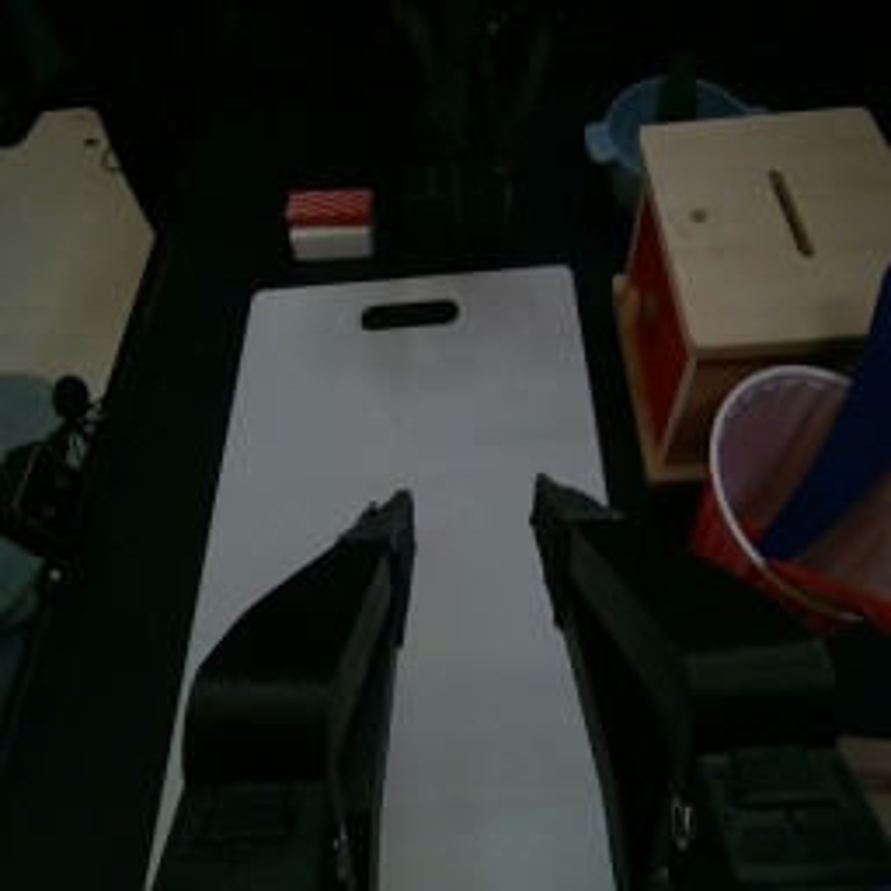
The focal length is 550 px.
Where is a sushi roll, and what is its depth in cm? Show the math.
Position in the image: (328, 224)
Opposite edges: (287, 224), (370, 224)
Size in pixels = 370 - 287 = 83 px
True size ≈ 7.4 cm
Depth = focal length × true size / size in pixels = 550 × 7.4 / 83 = 49.0 cm
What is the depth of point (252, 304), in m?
0.48
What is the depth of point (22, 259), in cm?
180.7
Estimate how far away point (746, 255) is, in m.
0.30
